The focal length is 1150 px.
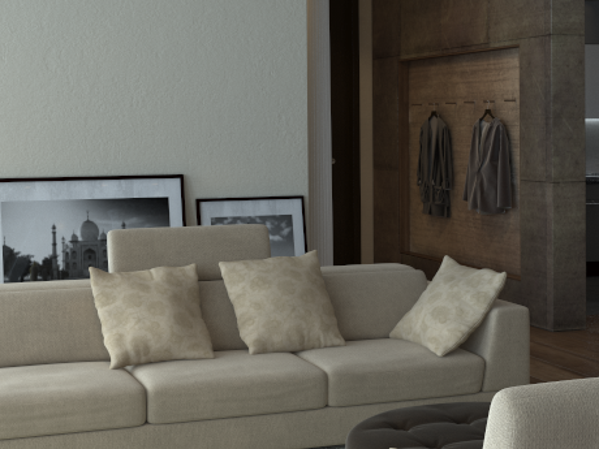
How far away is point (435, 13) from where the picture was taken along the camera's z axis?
936 cm

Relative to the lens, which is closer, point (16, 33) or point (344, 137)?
point (16, 33)

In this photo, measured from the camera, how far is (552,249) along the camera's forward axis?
795 centimetres

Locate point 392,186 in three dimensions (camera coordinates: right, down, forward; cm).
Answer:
(82, -34, 1027)

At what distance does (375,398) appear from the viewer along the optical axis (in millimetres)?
5090

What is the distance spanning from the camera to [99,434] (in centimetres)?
468

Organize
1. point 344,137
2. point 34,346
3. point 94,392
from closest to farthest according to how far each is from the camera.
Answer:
1. point 94,392
2. point 34,346
3. point 344,137

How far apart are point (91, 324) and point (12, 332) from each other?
0.35 meters

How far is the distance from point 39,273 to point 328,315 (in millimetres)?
2000

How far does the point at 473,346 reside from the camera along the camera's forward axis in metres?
5.42

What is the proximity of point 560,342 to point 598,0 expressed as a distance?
4694mm

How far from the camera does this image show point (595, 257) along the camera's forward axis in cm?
1079

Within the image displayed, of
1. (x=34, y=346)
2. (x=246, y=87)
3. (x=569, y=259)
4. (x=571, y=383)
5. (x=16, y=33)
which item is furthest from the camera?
(x=569, y=259)

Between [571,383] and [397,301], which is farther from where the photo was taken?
[397,301]

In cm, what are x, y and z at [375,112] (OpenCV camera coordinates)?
(70, -103, 1053)

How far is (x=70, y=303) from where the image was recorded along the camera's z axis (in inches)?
205

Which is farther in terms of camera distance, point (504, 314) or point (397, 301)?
point (397, 301)

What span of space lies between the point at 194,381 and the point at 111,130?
242 cm

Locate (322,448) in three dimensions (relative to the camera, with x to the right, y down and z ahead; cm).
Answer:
(10, 97, 511)

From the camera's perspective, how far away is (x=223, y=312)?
5418 mm

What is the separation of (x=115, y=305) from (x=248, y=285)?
2.08ft

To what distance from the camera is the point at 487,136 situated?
28.4 ft

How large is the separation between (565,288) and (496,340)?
9.42 ft
